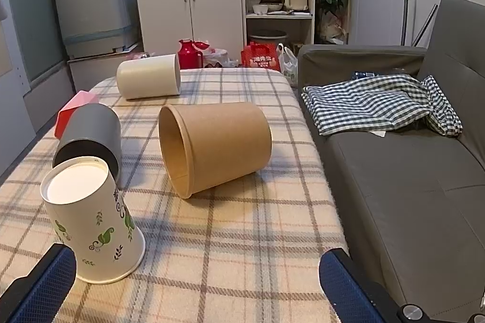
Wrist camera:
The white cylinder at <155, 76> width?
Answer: 6.6cm
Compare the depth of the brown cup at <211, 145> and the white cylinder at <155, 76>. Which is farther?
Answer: The white cylinder
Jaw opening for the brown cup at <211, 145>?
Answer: 7.4cm
